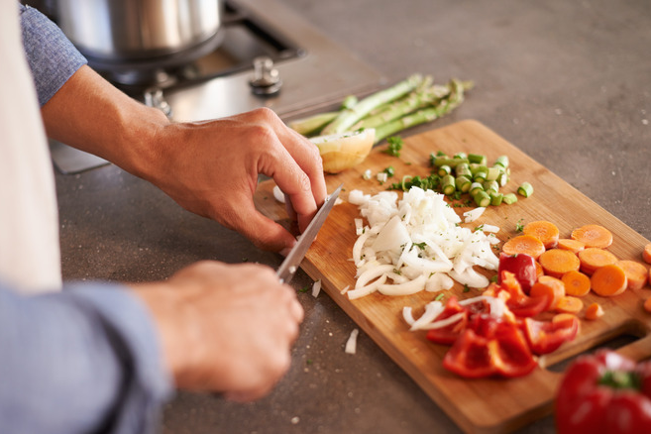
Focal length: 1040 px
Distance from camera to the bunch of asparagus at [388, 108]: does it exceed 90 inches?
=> no
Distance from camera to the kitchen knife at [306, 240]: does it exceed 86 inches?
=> no
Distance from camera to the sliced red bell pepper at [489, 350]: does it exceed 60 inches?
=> no
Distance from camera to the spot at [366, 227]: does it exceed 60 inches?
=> no
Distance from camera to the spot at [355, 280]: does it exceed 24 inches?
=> yes
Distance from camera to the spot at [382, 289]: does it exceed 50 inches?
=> no
